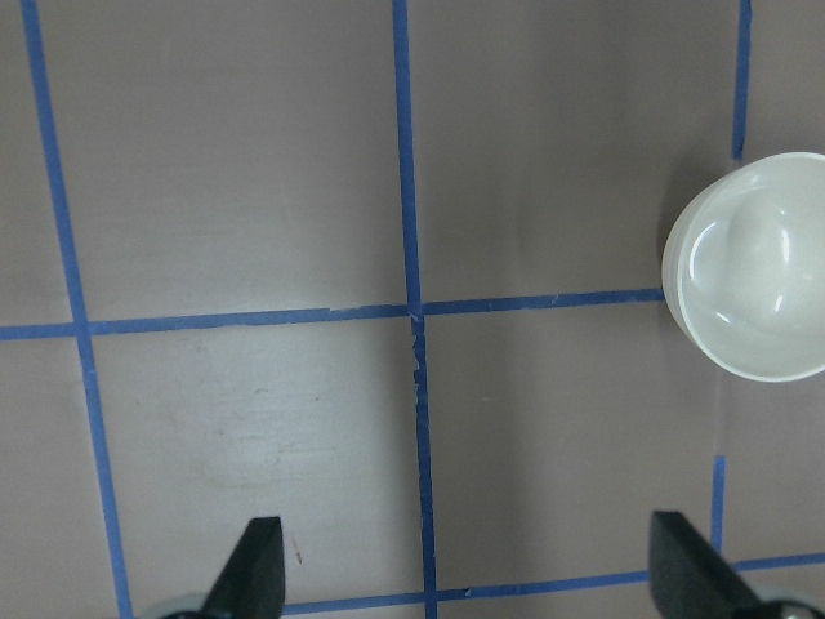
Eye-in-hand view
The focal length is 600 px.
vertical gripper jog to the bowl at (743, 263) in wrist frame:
60 millimeters up
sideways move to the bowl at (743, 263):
234 millimeters right
